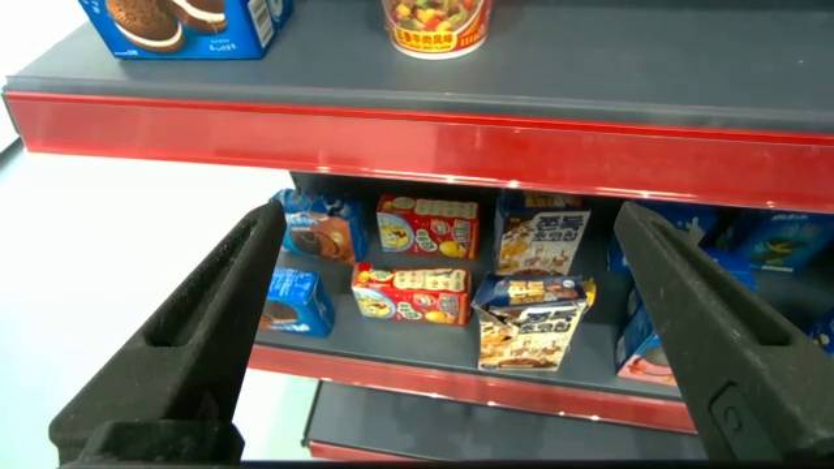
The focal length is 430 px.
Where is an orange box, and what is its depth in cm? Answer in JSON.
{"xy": [400, 293], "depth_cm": 52.9}
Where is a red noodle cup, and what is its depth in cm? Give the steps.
Position in the image: (435, 26)
Endpoints: (387, 29), (486, 29)
Size in pixels = 486 - 387 = 99 px
True size ≈ 6.0 cm
Depth = focal length × true size / size in pixels = 430 × 6.0 / 99 = 26.1 cm
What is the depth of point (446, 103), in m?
0.23
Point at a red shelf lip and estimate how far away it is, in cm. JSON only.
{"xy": [563, 401], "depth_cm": 53.5}
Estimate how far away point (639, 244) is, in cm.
11.3
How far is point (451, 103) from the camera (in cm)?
22.9
